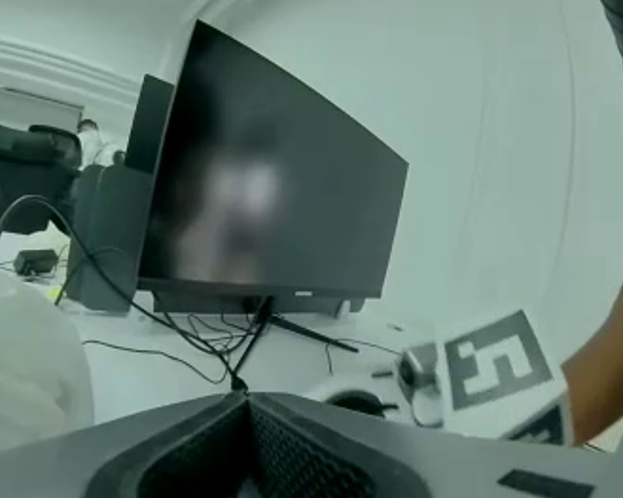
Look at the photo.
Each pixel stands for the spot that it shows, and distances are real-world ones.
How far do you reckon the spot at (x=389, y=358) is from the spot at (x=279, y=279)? roughly 345 millimetres
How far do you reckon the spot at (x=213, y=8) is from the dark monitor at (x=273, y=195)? roughly 2963 millimetres
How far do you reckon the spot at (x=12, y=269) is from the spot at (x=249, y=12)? roughly 3112 millimetres
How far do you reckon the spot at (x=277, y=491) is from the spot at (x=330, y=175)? roughly 513 millimetres
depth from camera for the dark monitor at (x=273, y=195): roughly 446 millimetres
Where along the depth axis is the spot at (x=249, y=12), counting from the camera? roughly 2342 millimetres
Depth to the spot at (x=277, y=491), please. roughly 80 millimetres
